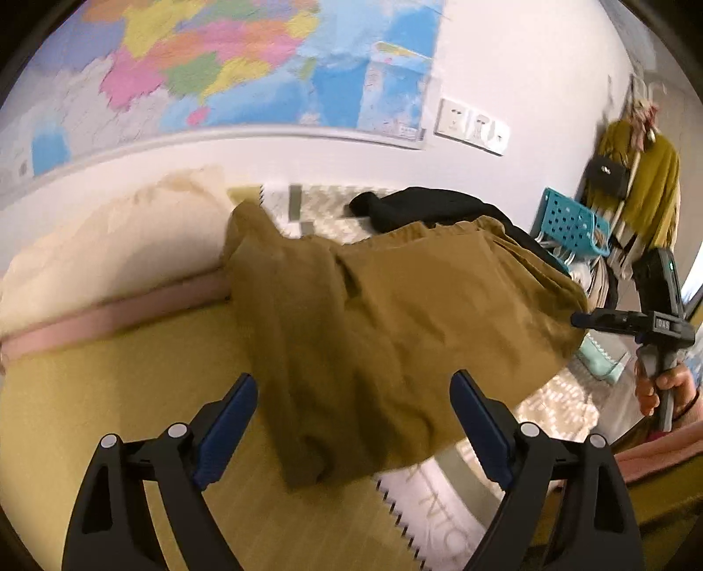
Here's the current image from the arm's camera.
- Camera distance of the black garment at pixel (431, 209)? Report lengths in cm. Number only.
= 44.4
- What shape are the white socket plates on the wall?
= The socket plates are square.
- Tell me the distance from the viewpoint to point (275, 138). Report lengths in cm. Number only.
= 37.3
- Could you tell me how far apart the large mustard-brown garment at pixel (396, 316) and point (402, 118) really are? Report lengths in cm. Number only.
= 42.5
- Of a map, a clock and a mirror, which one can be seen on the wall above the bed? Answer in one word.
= Map
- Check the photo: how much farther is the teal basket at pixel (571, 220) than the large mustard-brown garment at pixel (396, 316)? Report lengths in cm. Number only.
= 45.1
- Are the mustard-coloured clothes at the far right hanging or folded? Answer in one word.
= Hanging
